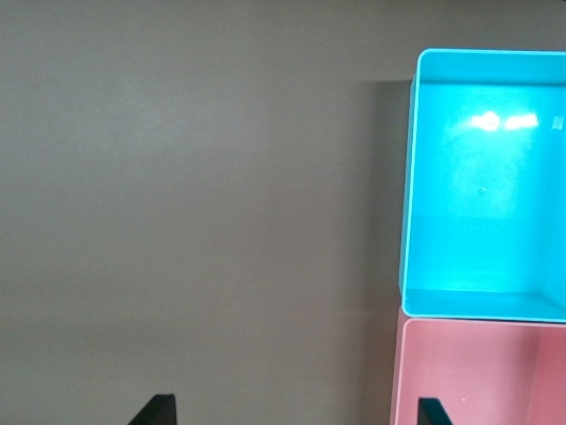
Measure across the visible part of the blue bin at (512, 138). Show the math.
Physical span ≈ 32.2 cm
Edges: (504, 318), (521, 51)
Span in the image = √((521 − 504)² + (318 − 51)²) = 268 px
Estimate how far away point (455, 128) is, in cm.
57.7
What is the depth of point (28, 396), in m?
0.672
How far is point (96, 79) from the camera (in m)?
0.578
